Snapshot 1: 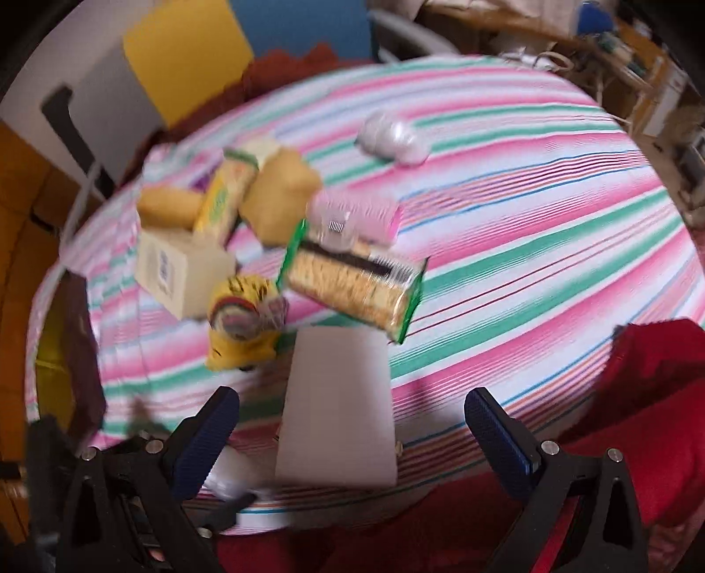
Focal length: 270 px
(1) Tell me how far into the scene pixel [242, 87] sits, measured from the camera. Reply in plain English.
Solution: The range from the camera to pixel [242, 87] is 19 inches.
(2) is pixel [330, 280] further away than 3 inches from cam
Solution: Yes
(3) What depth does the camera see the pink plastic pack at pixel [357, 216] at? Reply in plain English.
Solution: The pink plastic pack at pixel [357, 216] sits 6 inches from the camera.
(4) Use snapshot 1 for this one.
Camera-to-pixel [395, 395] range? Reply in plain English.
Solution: The depth of pixel [395, 395] is 6 inches.
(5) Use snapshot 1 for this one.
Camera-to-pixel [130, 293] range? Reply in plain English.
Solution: The distance between the lens and pixel [130, 293] is 10 inches.
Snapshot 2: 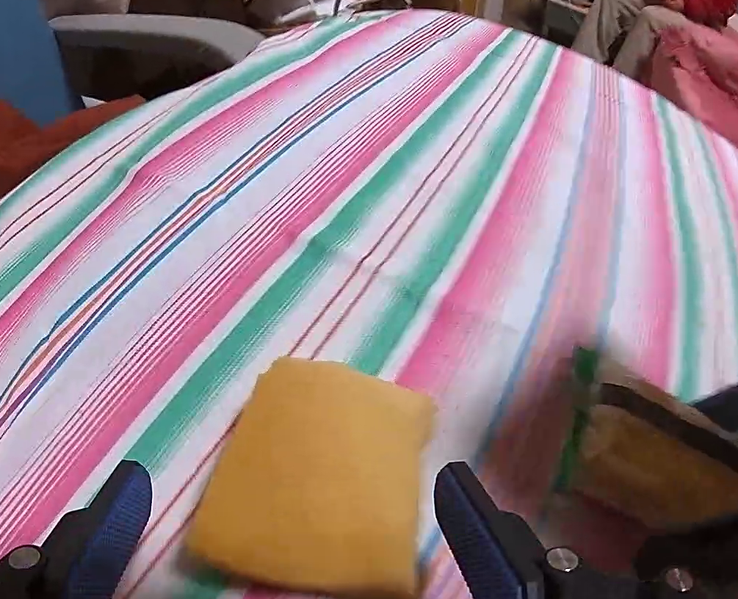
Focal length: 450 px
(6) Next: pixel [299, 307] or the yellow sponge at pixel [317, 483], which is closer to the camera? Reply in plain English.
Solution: From the camera's viewpoint, the closer of pixel [299, 307] and the yellow sponge at pixel [317, 483] is the yellow sponge at pixel [317, 483].
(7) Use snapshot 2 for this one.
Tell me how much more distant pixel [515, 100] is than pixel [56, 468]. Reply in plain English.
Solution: The depth offset of pixel [515, 100] relative to pixel [56, 468] is 7 inches.
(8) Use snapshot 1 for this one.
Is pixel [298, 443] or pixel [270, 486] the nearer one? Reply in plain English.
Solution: Depth-wise, of pixel [298, 443] and pixel [270, 486], the nearer is pixel [298, 443].
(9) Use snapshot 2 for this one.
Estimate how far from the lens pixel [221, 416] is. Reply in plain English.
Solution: Measured from the camera, pixel [221, 416] is 5 inches away.
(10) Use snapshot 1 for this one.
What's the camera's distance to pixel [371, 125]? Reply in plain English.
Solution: In camera coordinates, pixel [371, 125] has a depth of 8 inches.
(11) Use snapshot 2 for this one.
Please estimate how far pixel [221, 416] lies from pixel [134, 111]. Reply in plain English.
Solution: The segment joining pixel [221, 416] and pixel [134, 111] has a length of 9 inches.
